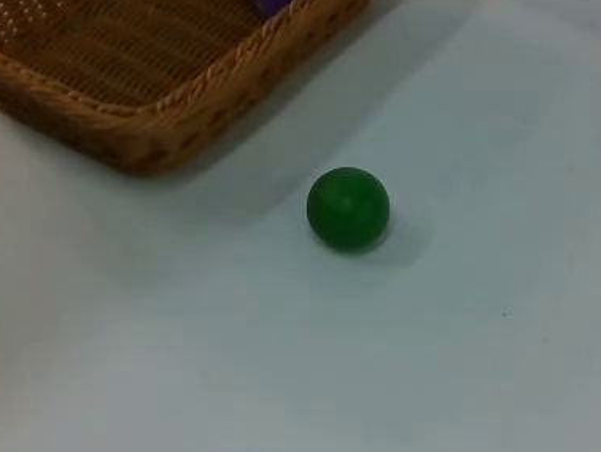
Operator: I need to know which of the basket located at [58, 85] and the spot at [275, 441] is farther from the camera.
A. the spot at [275, 441]
B. the basket located at [58, 85]
Robot: B
Operator: Looking at this photo, what's the depth of the spot at [458, 137]?
A. 59.1 centimetres
B. 32.2 centimetres
Robot: A
Operator: which is deeper the spot at [426, 34] or the spot at [32, 245]
A. the spot at [426, 34]
B. the spot at [32, 245]
Robot: A
Operator: What's the camera depth reading for the spot at [569, 253]?
A. 82.5 centimetres
B. 52.4 centimetres
Robot: B
Operator: Which one's nearer, the spot at [40, 444] or the spot at [2, 11]?
A. the spot at [40, 444]
B. the spot at [2, 11]
Robot: A
Operator: need distance the basket located at [58, 85] to the spot at [458, 137]
A. 23.6 centimetres
B. 34.8 centimetres
C. 51.2 centimetres
Robot: A
